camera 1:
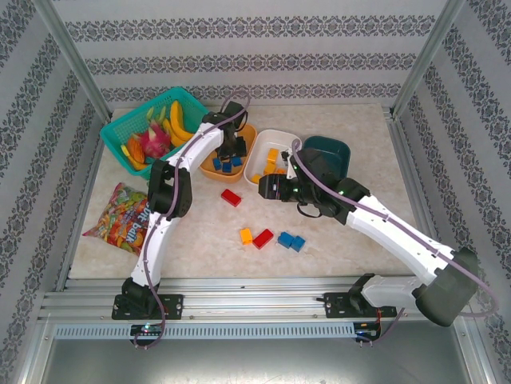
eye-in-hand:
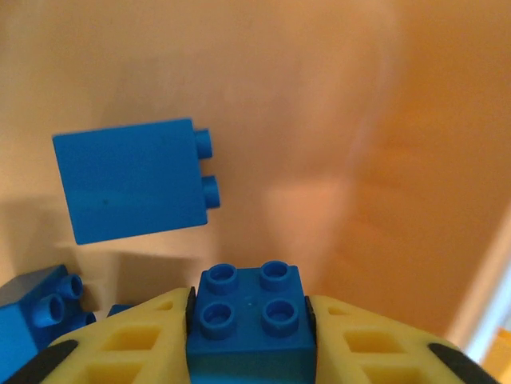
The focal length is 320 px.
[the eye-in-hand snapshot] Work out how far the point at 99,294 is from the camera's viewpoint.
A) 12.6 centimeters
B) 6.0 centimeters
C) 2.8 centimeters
A) 12.6 centimeters
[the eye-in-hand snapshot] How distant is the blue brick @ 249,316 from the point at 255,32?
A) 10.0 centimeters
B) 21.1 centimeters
A) 10.0 centimeters
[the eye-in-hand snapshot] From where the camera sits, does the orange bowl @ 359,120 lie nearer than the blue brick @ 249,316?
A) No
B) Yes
A) No
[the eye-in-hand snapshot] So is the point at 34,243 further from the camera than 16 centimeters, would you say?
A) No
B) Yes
A) No
